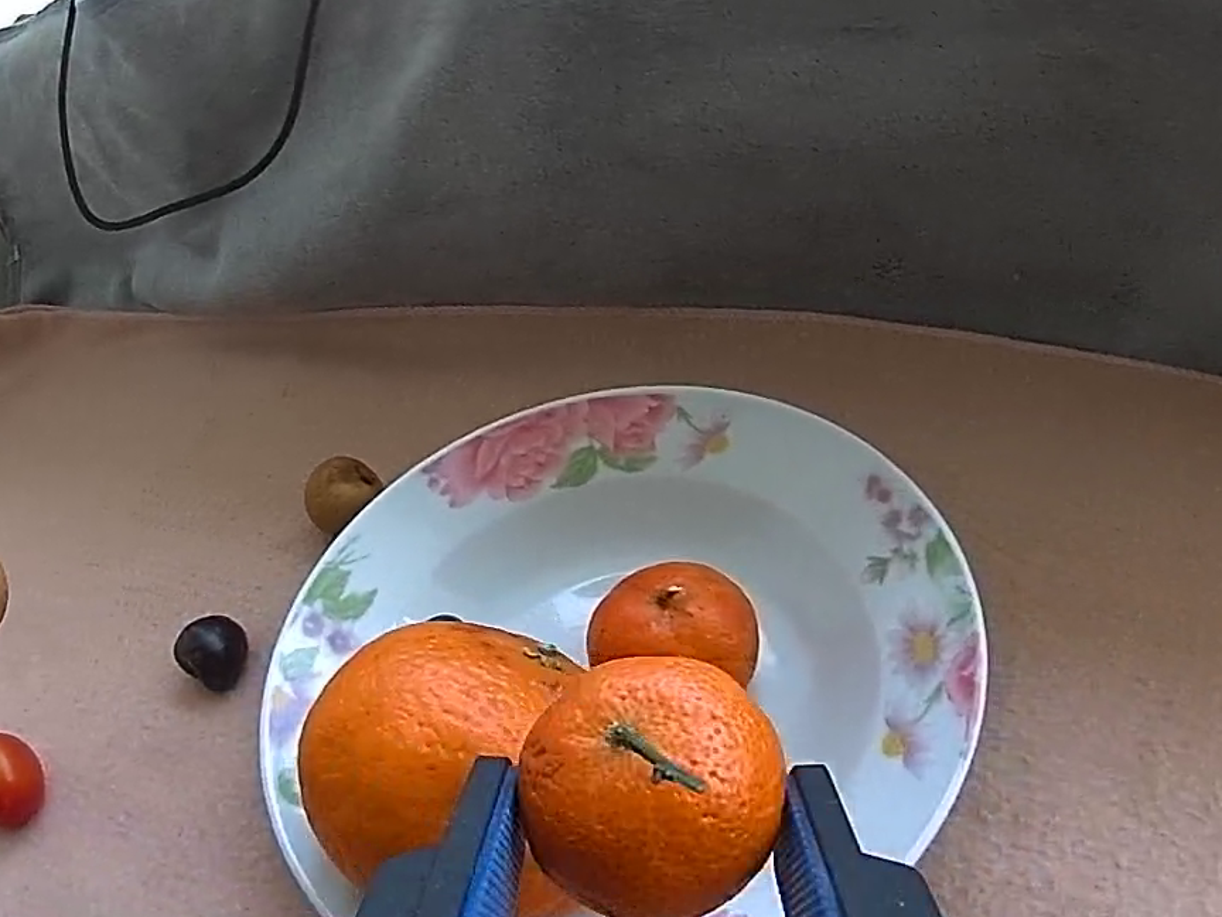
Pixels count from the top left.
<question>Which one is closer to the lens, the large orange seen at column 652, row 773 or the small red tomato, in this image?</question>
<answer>the large orange</answer>
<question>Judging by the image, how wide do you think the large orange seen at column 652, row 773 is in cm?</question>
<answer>3.4 cm</answer>
